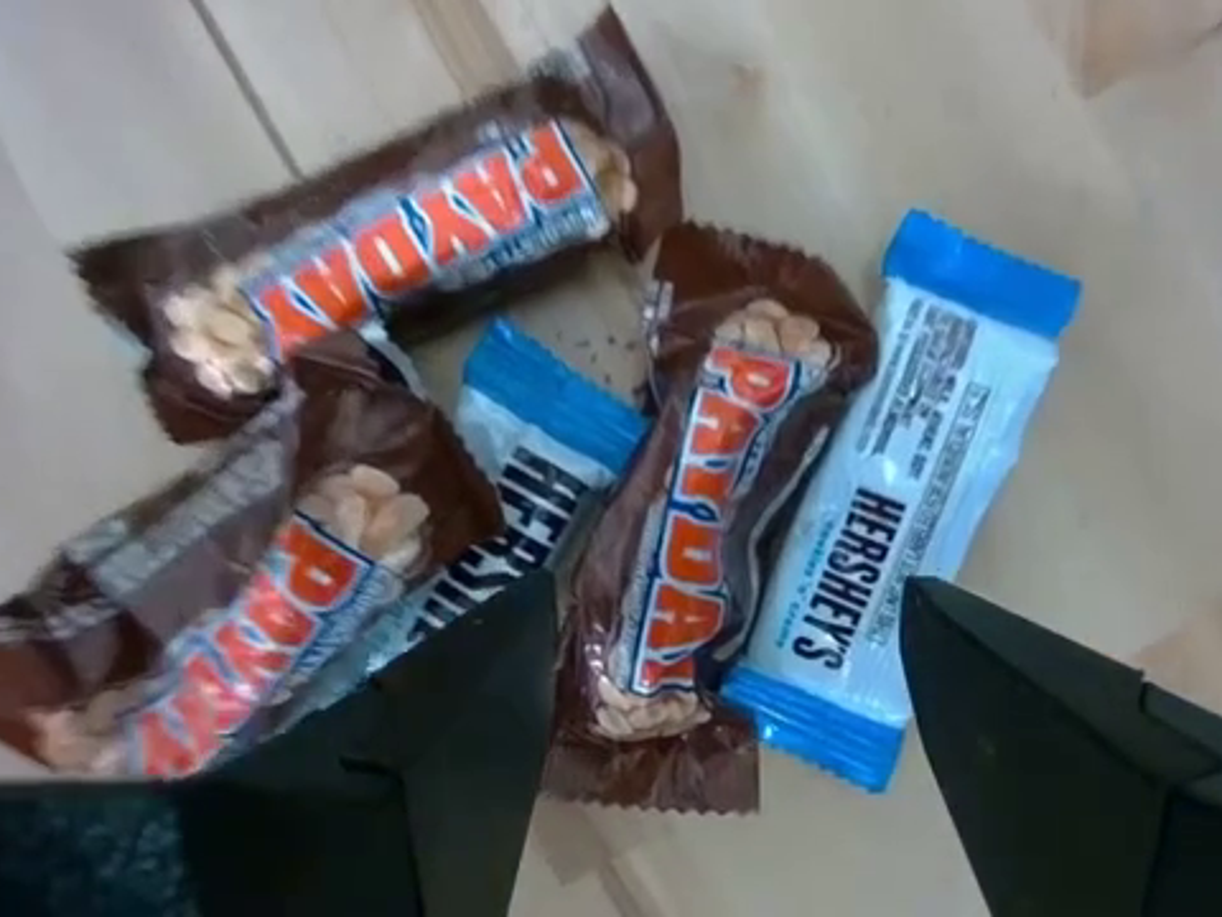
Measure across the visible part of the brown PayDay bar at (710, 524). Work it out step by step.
True size ≈ 9.3 cm
Edge pixels: (638, 805), (782, 248)
Size in pixels = √((782 - 638)² + (805 - 248)²) = 575 px
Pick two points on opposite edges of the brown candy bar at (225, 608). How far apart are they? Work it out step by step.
True size ≈ 3.8 cm
Edge pixels: (151, 498), (286, 699)
Size in pixels = √((286 - 151)² + (699 - 498)²) = 242 px
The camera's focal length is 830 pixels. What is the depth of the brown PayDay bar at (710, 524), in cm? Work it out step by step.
Depth = focal length × true size / size in pixels = 830 × 9.3 / 575 = 13.4 cm
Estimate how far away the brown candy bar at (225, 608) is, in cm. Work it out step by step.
Depth = focal length × true size / size in pixels = 830 × 3.8 / 242 = 13.0 cm
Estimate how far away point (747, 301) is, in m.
0.132
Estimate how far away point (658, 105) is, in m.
0.141
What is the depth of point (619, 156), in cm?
13.9
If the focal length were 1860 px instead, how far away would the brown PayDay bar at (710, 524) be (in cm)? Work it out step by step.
Depth = focal length × true size / size in pixels = 1860 × 9.3 / 575 = 30.1 cm
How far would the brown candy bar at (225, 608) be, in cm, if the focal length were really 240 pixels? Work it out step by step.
Depth = focal length × true size / size in pixels = 240 × 3.8 / 242 = 3.8 cm
